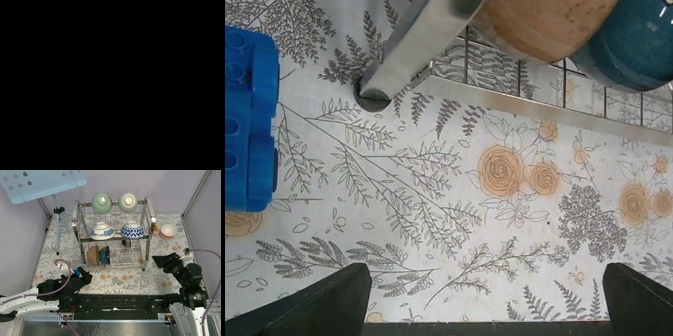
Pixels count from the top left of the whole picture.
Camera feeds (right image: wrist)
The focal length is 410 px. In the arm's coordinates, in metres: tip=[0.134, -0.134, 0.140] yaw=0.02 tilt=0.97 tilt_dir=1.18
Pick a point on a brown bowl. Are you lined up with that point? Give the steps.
Brown bowl: pixel (550, 15)
Spot straight below the gripper: (388, 242)
Error right in the image ~ 0.040 m
Error up in the image ~ 0.108 m
Image right, in the arm's axes = (cos(yaw), sin(yaw)) = (cos(0.02), sin(0.02)) = (1.000, 0.020)
Image up, in the arm's axes = (-sin(yaw), cos(yaw)) = (-0.020, 1.000)
Move = error right * image right + error up * image up = 0.040 * (1.000, 0.020) + 0.108 * (-0.020, 1.000) = (0.038, 0.109) m
Goal = tip + move = (0.134, -0.134) + (0.038, 0.109) = (0.172, -0.025) m
Distance to move = sqrt(0.038**2 + 0.109**2) = 0.115 m
Lined up (within 0.02 m)? 0.115 >= 0.02, so no
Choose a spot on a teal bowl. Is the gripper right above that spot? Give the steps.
Teal bowl: pixel (658, 29)
Spot straight below the gripper: (388, 242)
Error right in the image ~ 0.107 m
Error up in the image ~ 0.116 m
Image right, in the arm's axes = (cos(yaw), sin(yaw)) = (cos(0.02), sin(0.02)) = (1.000, 0.020)
Image up, in the arm's axes = (-sin(yaw), cos(yaw)) = (-0.020, 1.000)
Move = error right * image right + error up * image up = 0.107 * (1.000, 0.020) + 0.116 * (-0.020, 1.000) = (0.105, 0.118) m
Goal = tip + move = (0.134, -0.134) + (0.105, 0.118) = (0.239, -0.016) m
Distance to move = sqrt(0.105**2 + 0.118**2) = 0.158 m
Lined up (within 0.02 m)? 0.158 >= 0.02, so no
